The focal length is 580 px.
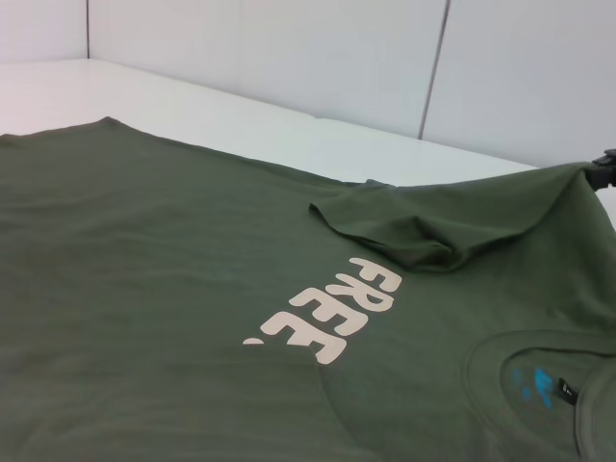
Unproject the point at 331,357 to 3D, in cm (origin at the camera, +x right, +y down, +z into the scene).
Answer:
(1.9, 7.8, 37.0)

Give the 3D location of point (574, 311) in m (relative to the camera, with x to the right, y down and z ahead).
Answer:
(0.211, 0.060, 0.458)

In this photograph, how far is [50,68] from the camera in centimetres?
111.9

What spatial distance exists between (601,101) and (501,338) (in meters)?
0.553

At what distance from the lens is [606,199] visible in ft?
2.490

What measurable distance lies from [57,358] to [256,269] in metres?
0.169

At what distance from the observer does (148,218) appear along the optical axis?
53.5cm

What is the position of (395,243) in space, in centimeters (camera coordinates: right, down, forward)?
(8.3, 0.8, 52.3)

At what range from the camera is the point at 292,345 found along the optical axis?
375mm

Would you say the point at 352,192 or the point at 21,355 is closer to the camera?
the point at 21,355

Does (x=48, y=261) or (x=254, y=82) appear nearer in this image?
(x=48, y=261)

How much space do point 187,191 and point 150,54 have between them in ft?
2.246

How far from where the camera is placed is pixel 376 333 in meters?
0.401

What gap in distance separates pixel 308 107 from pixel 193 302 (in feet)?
2.308

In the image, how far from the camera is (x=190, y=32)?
1.125m

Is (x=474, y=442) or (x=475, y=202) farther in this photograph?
(x=475, y=202)

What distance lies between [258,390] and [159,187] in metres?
0.336

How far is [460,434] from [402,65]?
2.379 feet

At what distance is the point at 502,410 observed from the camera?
1.142ft

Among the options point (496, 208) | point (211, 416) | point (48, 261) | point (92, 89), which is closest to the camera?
point (211, 416)

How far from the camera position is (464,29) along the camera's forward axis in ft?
2.882

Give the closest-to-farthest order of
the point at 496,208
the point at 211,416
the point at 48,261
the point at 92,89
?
the point at 211,416, the point at 48,261, the point at 496,208, the point at 92,89

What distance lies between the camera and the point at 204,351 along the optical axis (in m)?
0.358
